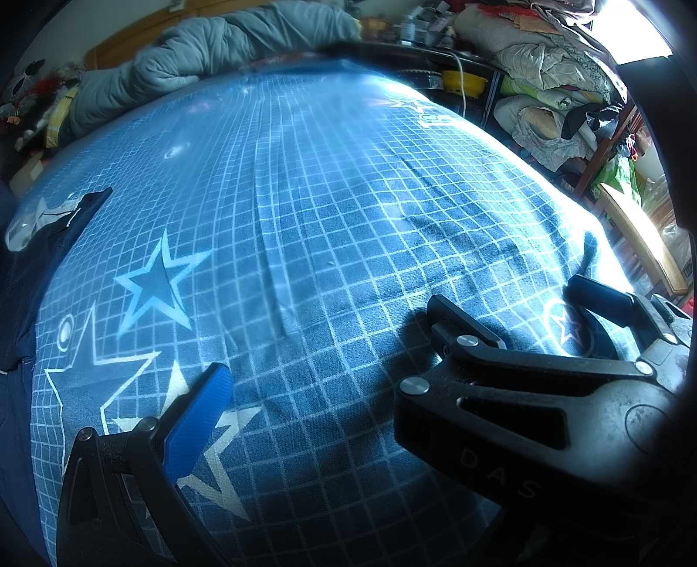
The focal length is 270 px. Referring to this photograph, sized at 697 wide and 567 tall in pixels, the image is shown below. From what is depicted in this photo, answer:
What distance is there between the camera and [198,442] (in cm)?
7.8

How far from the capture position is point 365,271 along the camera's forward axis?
0.157 m

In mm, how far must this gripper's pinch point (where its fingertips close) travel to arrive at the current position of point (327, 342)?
13

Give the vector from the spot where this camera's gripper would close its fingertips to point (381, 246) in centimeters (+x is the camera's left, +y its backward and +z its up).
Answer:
(-2.2, -3.7, 6.3)

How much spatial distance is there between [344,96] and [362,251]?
0.344 meters

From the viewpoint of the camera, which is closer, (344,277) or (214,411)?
(214,411)

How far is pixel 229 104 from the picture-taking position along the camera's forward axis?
0.380m

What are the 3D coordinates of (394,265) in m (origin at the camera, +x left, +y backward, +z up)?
(-0.029, -0.159, 0.015)

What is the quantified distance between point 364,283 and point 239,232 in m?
0.101

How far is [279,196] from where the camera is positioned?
0.668ft

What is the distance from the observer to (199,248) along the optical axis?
0.577 ft

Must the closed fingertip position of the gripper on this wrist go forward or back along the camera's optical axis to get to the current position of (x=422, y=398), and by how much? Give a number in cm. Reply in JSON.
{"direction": "back", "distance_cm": 6.5}

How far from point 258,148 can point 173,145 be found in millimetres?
174

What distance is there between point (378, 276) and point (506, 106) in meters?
1.369

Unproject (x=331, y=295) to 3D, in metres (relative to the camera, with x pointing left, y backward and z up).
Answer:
(0.008, -0.148, -0.002)

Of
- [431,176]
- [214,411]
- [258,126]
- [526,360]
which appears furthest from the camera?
[258,126]

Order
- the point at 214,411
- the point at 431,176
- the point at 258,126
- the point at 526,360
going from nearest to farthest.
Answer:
the point at 526,360 < the point at 214,411 < the point at 431,176 < the point at 258,126

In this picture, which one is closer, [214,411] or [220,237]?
[214,411]

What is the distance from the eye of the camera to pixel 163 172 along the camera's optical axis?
0.253m

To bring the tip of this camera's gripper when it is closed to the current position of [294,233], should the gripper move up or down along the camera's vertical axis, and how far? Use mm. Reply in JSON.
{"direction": "up", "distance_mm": 74}

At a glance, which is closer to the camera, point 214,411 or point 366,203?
point 214,411

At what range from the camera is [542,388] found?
0.060 meters

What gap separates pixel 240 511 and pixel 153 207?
0.877 ft

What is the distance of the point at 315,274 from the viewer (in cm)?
15.6

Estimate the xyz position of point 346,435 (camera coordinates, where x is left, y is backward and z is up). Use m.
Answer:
(0.000, -0.108, -0.064)

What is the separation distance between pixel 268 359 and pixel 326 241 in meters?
0.083

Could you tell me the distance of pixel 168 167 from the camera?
257 millimetres
